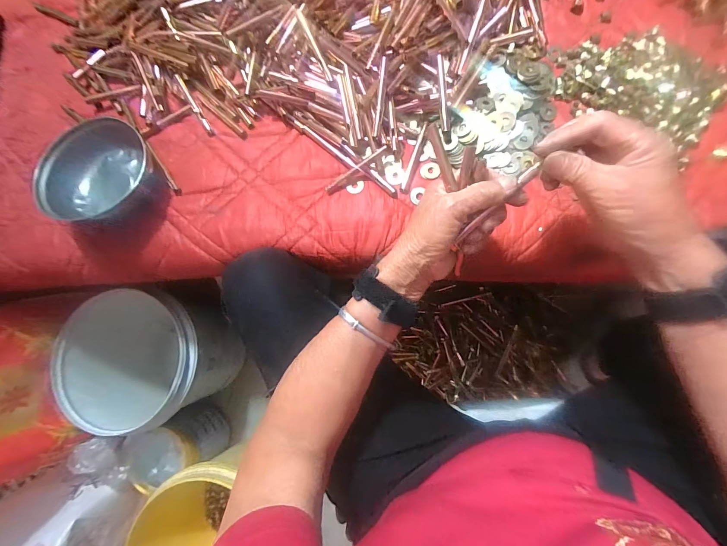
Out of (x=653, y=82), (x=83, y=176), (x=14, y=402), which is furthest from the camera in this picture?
(x=14, y=402)

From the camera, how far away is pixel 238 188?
0.411 meters

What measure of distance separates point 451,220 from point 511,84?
232 mm

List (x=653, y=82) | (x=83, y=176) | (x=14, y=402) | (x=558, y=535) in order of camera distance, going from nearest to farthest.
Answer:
1. (x=558, y=535)
2. (x=653, y=82)
3. (x=83, y=176)
4. (x=14, y=402)

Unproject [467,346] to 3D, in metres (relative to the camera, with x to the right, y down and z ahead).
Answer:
(0.207, 0.146, 0.628)

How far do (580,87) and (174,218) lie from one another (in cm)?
52.4

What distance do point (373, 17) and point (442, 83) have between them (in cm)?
13.0

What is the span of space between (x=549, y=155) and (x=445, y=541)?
30.2 centimetres

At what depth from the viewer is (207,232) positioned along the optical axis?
0.400 m

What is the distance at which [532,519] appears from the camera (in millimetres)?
235

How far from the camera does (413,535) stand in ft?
0.758

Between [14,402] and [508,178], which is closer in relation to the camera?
[508,178]

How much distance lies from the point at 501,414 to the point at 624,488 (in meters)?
0.184

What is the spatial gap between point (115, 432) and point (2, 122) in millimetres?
580

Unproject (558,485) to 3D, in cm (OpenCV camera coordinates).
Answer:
(16.6, 18.0, 26.9)

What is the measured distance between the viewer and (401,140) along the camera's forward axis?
0.391 m

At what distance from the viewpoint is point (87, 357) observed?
0.700m

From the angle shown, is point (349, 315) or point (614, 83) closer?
point (349, 315)

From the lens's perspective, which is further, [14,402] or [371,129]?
[14,402]

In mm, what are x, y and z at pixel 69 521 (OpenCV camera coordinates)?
(-576, 486, 620)

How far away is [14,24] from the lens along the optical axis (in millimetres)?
489

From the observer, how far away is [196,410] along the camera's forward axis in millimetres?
727

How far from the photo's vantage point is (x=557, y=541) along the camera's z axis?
213mm
